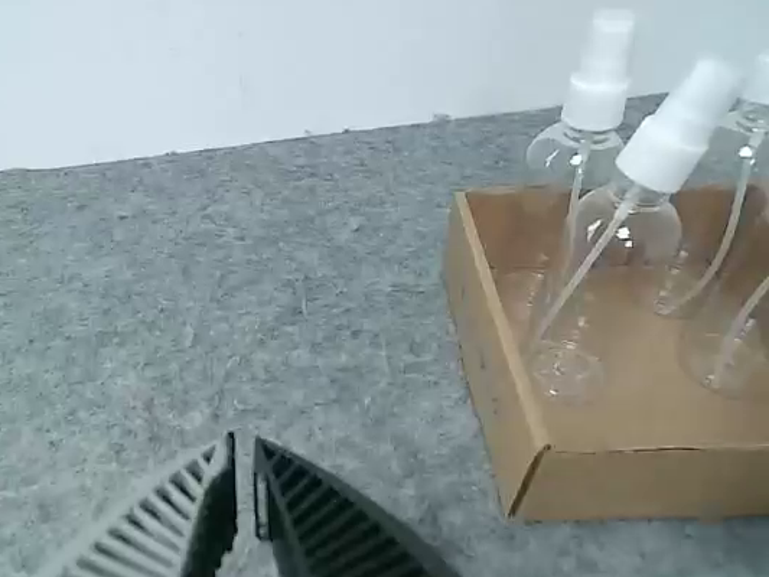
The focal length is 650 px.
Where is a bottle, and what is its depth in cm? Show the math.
Pixel: (626, 235)
Edges: (544, 393), (710, 60)
Apparent size = sqrt((710 - 544)**2 + (393 - 60)**2) = 372 px
Physical size ~ 16.1 cm
Depth = focal length * physical size / apparent size = 650 * 16.1 / 372 = 28.1 cm
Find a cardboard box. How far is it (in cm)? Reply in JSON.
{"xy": [661, 447], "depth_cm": 23.9}
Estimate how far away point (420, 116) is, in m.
0.520
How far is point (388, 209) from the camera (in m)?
0.441
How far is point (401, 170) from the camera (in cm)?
47.6
